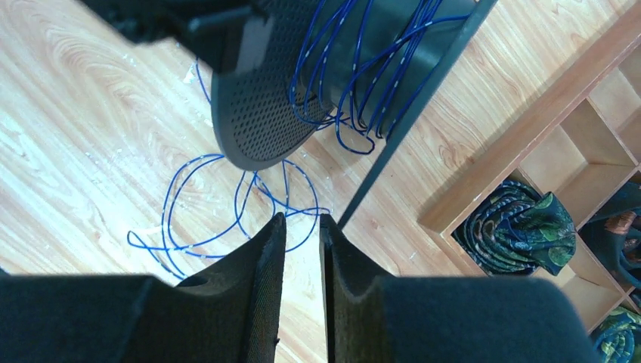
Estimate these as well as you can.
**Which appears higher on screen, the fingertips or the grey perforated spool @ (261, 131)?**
the grey perforated spool @ (261, 131)

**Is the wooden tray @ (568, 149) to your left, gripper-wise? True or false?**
false

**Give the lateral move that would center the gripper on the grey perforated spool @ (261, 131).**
left: 2.3 centimeters

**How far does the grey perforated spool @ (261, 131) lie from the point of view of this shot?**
16.6 centimeters

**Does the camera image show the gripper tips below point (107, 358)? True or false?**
false

